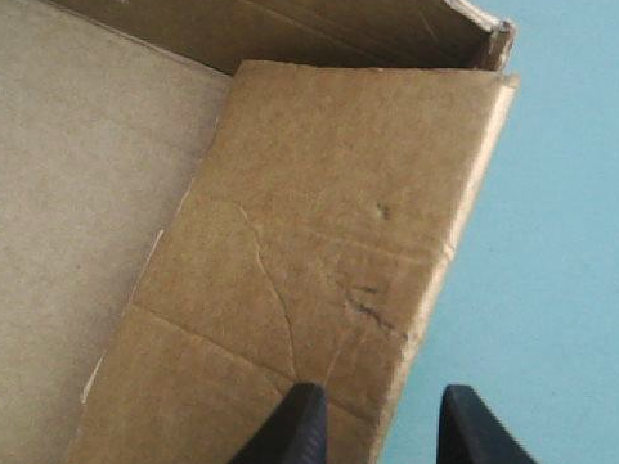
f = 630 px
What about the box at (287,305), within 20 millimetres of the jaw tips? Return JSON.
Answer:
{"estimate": false}
